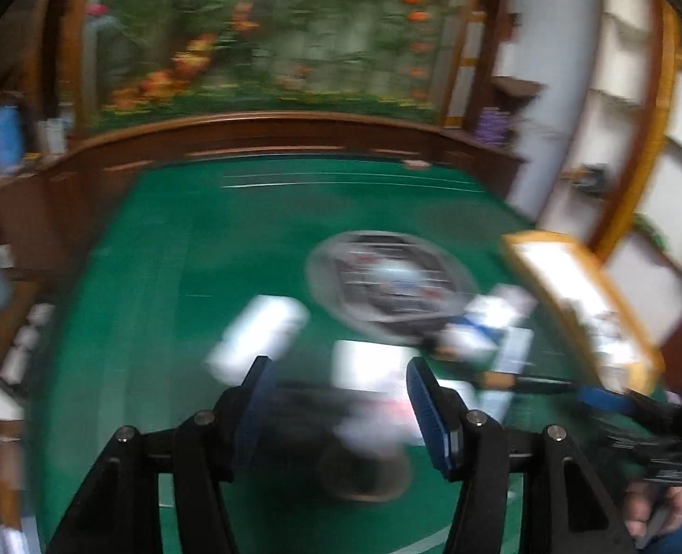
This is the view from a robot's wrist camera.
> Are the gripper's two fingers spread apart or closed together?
Spread apart
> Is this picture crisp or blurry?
Blurry, as if from motion
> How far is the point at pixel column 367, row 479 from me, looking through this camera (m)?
Relative to the camera, the point at pixel column 367, row 479 sits at a depth of 0.170 m.
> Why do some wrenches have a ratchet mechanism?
It lets you keep turning a fastener without lifting the wrench off and repositioning it each time.
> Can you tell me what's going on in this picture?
A black two-fingered gripper is held over a green table scattered with white items and a round grey patterned object, with a wood-trimmed wall behind it.
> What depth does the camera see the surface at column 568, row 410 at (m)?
The depth at the surface at column 568, row 410 is 0.220 m.
